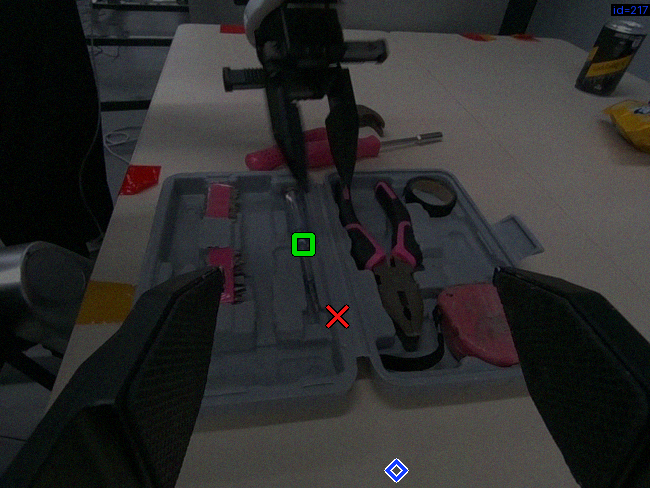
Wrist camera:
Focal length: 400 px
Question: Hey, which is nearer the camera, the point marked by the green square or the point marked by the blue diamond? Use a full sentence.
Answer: Of the point marked by the green square and the point marked by the blue diamond, the camera is closer to the point marked by the blue diamond.

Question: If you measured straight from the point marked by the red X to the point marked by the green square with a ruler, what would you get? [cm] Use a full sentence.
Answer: Measured point to point, the point marked by the red X and the point marked by the green square are 6.8 cm apart.

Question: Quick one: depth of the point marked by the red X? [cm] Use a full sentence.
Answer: The depth at the point marked by the red X is 23.1 cm.

